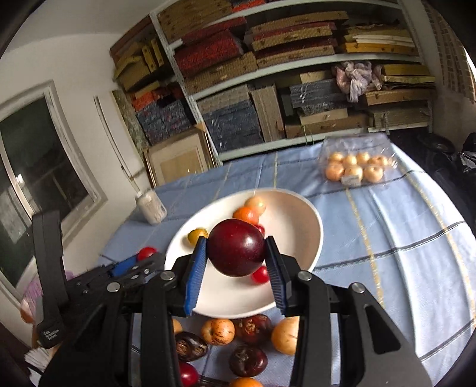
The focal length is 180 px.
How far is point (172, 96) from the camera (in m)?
1.422
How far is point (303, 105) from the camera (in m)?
1.042
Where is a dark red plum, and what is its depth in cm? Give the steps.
Pixel: (237, 251)
Edges: (236, 219), (236, 277)
Size in pixels = 277 - 219 = 58 px
Physical size ≈ 3.8 cm
Distance from the camera = focal length · physical size / size in pixels = 180 · 3.8 / 58 = 11.8 cm
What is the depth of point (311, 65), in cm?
94.9
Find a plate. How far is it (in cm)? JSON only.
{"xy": [308, 238], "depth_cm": 24.2}
